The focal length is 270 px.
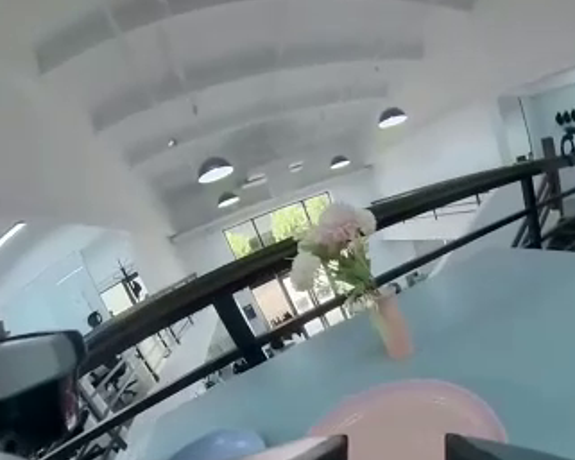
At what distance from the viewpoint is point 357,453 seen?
9.72 inches

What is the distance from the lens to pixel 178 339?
447.6 centimetres

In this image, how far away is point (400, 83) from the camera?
18.889 ft

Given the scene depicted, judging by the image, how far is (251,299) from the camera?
7536mm

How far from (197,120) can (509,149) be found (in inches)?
219.22

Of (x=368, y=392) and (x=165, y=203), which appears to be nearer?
(x=368, y=392)

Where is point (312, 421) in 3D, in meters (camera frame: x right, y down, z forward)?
(0.020, 0.300, 0.366)

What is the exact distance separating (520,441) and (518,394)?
7.6 cm

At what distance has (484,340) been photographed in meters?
0.34

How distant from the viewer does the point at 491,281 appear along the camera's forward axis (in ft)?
1.77

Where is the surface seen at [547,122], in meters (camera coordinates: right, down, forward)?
(4.883, -2.680, 3.894)

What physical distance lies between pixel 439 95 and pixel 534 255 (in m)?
5.55

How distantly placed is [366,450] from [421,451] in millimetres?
73

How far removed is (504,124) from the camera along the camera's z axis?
3.92 meters

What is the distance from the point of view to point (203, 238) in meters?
6.91

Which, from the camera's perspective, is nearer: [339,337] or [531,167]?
[339,337]

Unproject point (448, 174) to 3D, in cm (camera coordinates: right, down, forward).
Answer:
(333.5, -139.2, 525.6)

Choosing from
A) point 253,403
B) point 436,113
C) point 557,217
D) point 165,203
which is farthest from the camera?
point 165,203

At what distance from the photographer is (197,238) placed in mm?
6913

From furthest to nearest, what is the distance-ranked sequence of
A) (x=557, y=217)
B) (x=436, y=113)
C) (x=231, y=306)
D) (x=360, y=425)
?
1. (x=436, y=113)
2. (x=557, y=217)
3. (x=231, y=306)
4. (x=360, y=425)

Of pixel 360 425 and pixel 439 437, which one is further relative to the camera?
pixel 360 425

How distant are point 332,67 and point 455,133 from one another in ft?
8.69

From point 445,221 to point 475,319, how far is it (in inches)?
232.06
